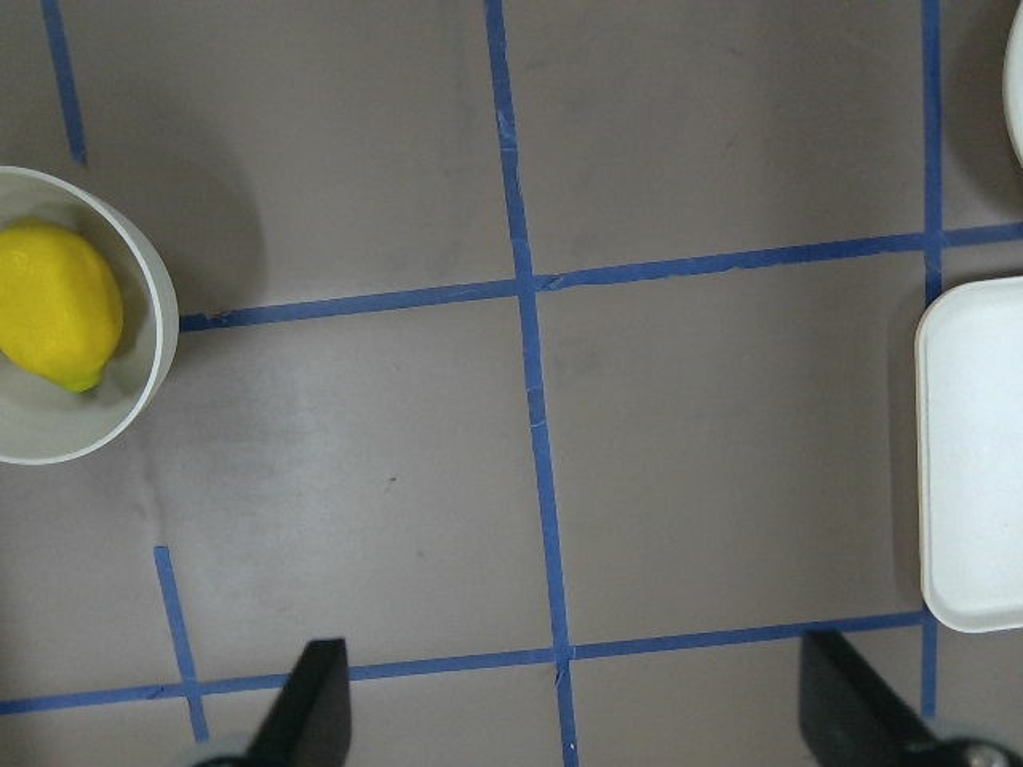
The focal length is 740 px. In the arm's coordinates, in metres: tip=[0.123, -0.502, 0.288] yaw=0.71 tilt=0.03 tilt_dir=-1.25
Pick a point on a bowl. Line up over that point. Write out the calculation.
Bowl: pixel (51, 424)
Where the gripper would land: (540, 412)
Error right in the image ~ -0.274 m
Error up in the image ~ 0.006 m
Image right, in the arm's axes = (cos(yaw), sin(yaw)) = (cos(0.71), sin(0.71)) = (0.758, 0.652)
Image up, in the arm's axes = (-sin(yaw), cos(yaw)) = (-0.652, 0.758)
Move = error right * image right + error up * image up = -0.274 * (0.758, 0.652) + 0.006 * (-0.652, 0.758) = (-0.212, -0.174) m
New position = tip + move = (0.123, -0.502) + (-0.212, -0.174) = (-0.089, -0.676) m
Length of the move = sqrt((-0.212)**2 + (-0.174)**2) = 0.274 m
Lined up already (within 0.02 m)? 0.274 >= 0.02, so no
